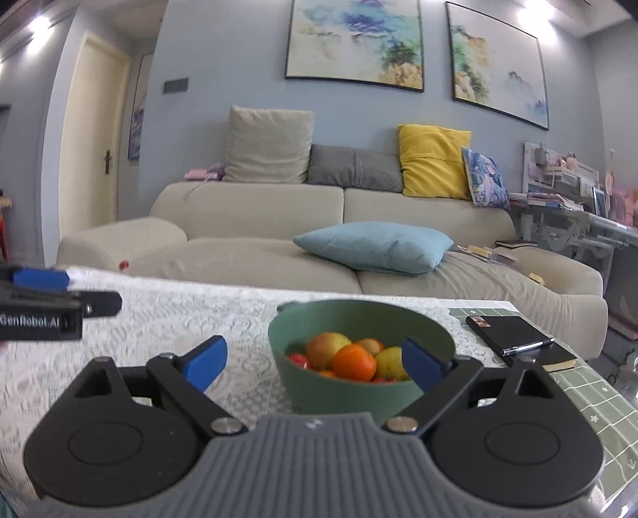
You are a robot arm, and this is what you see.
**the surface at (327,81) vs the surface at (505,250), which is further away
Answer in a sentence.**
Out of the surface at (327,81) and the surface at (505,250), the one further from the camera is the surface at (327,81).

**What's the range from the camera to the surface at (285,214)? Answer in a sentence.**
The estimated depth of the surface at (285,214) from the camera is 1.39 m.

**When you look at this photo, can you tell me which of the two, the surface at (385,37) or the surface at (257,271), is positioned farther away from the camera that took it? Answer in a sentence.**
Of the surface at (385,37) and the surface at (257,271), the camera is farther from the surface at (385,37).

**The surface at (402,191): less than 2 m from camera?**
Yes

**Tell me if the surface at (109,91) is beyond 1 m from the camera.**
Yes

